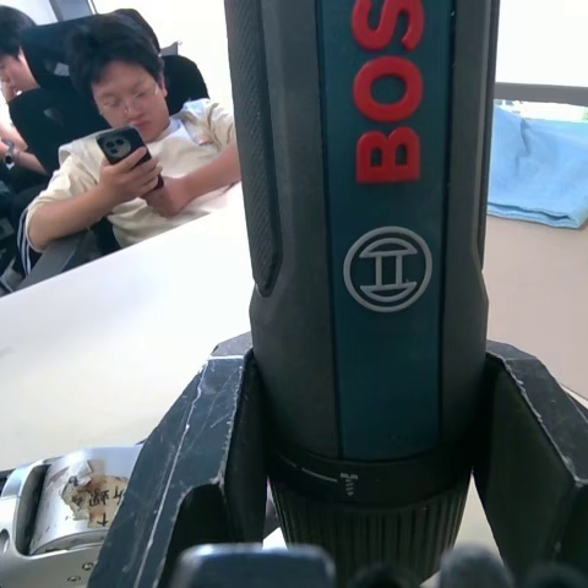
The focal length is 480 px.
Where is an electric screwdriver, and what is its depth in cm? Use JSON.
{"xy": [363, 98], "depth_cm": 5.8}
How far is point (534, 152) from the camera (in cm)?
54.0
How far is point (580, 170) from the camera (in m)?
0.510
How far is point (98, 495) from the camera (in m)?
0.214
